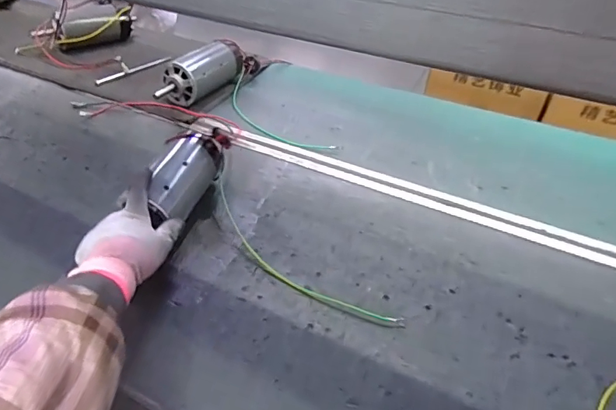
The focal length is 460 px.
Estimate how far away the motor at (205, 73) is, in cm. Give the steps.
Opposite edges: (155, 98), (240, 48)
Physical span ≈ 18.5 cm
Apparent span = √((240 − 155)² + (98 − 48)²) = 99 px
Distance = focal length × physical span ÷ apparent span = 460 × 18.5 ÷ 99 = 86.0 cm
